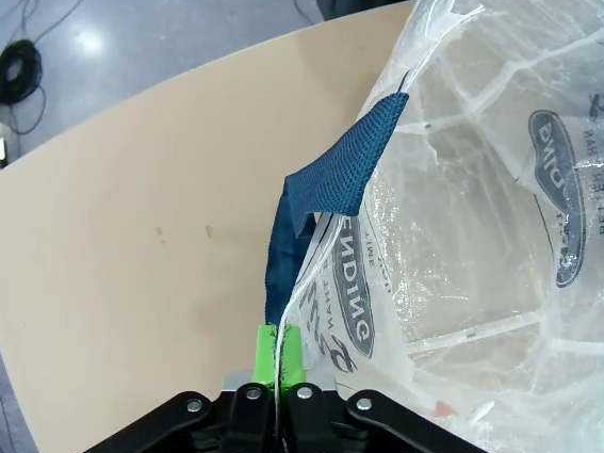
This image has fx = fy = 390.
The bag seen at 482,239 is less than 20 centimeters from camera, true?
Answer: no
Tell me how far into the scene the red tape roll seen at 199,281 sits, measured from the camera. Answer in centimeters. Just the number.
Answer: no red tape roll visible
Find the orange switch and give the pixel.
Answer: not found
